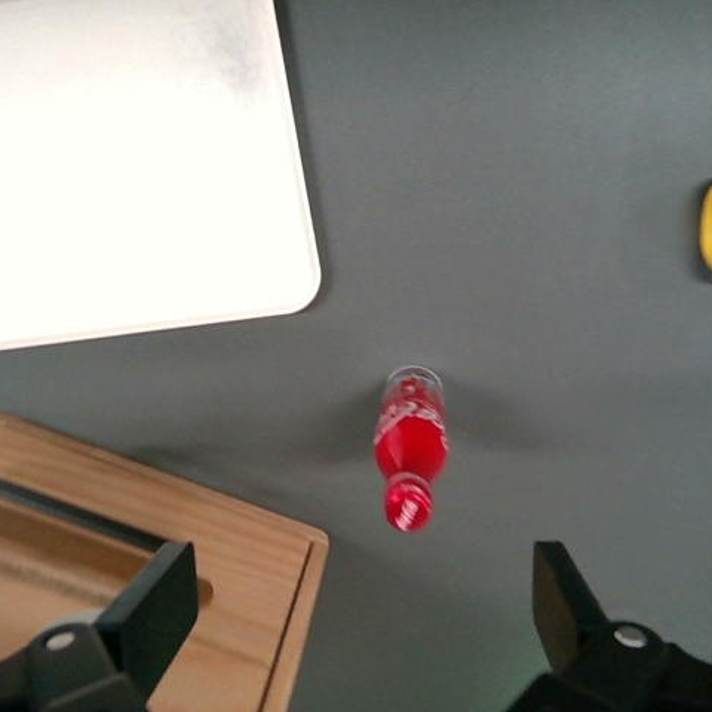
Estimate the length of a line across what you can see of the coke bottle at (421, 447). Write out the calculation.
Actual span ≈ 5.1 cm
Edge pixels: (376, 452), (447, 445)
Span in the image = √((447 − 376)² + (452 − 445)²) = 71 px
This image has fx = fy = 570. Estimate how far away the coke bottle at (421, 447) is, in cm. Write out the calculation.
Distance from the camera = focal length × actual span / span in the image = 570 × 5.1 / 71 = 40.9 cm
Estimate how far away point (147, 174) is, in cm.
45.2
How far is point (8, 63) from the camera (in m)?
0.429
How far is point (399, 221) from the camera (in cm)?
46.1
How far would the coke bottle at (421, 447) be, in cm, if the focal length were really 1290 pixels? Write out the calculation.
Distance from the camera = focal length × actual span / span in the image = 1290 × 5.1 / 71 = 92.7 cm
